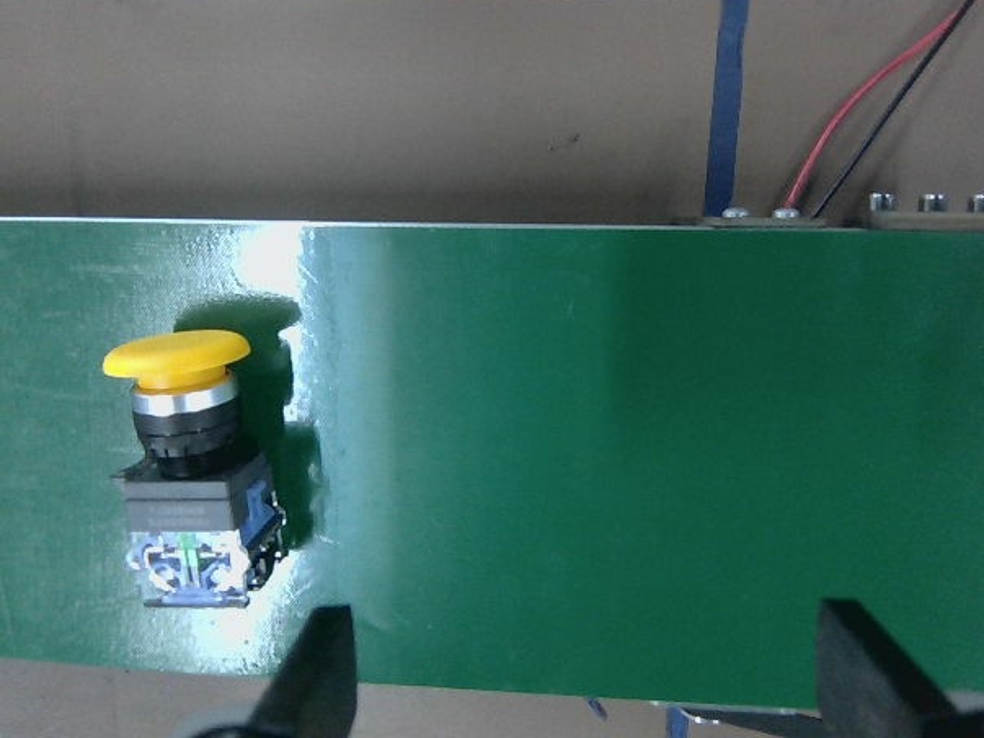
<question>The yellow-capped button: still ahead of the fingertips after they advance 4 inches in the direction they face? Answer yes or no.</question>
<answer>no</answer>
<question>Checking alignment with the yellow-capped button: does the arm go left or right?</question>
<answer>left</answer>
